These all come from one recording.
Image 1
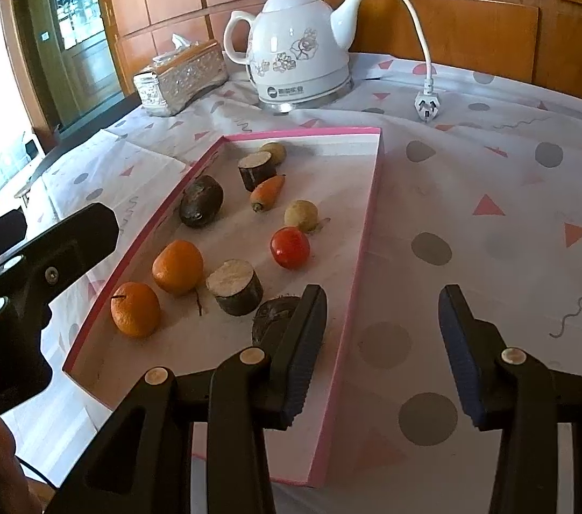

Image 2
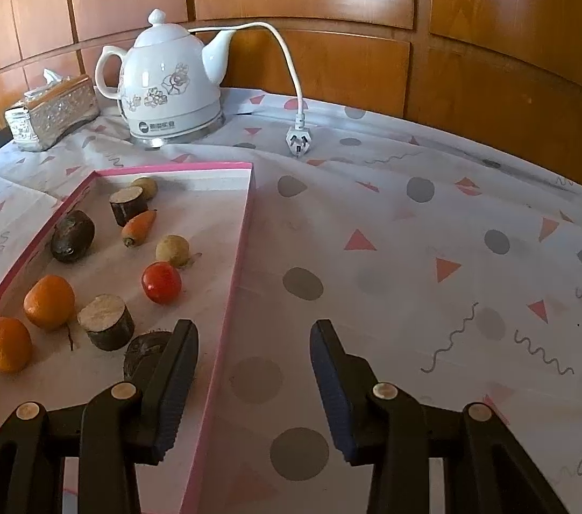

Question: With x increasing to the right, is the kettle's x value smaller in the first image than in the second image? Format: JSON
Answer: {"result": "no"}

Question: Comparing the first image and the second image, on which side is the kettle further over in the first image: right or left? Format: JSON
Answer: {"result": "right"}

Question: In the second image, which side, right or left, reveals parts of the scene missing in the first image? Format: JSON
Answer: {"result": "right"}

